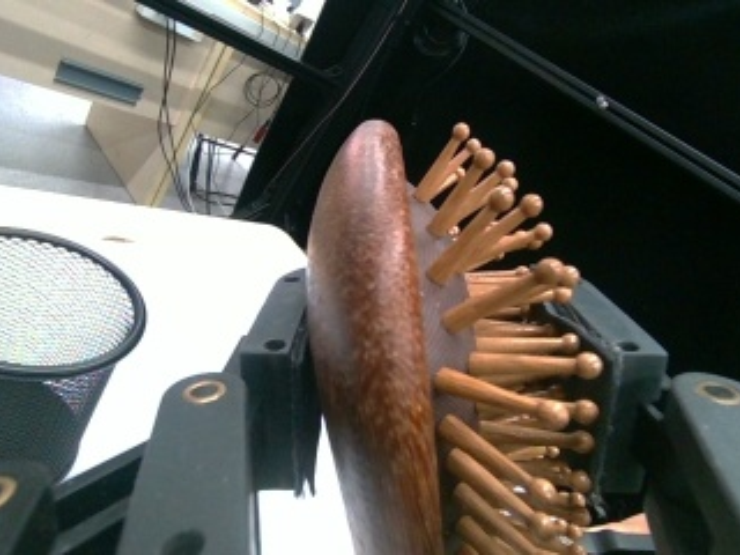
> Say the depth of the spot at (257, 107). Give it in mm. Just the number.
1624
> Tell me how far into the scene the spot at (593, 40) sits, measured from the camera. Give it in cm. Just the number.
114.9
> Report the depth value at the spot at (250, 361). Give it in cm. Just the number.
8.1
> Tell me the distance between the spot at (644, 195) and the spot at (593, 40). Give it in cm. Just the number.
38.7
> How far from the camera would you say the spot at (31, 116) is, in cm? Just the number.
170.6
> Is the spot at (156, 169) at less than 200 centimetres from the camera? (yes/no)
yes
